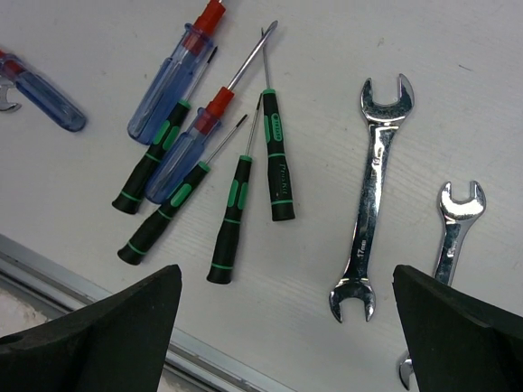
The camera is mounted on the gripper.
Operator: Swiping the longer wrench located at column 385, row 119 toward the gripper: right or left, from the camera's view?
Robot: left
Operator: Suppose the longer wrench located at column 385, row 119 is dragged straight away from the screwdriver located at column 152, row 229. Which way does it move in the camera's view, right or left?
Robot: right
Operator: Which way should the screwdriver located at column 152, row 229 slide to reach the nearer side edge of the photo, right or left?
Robot: left
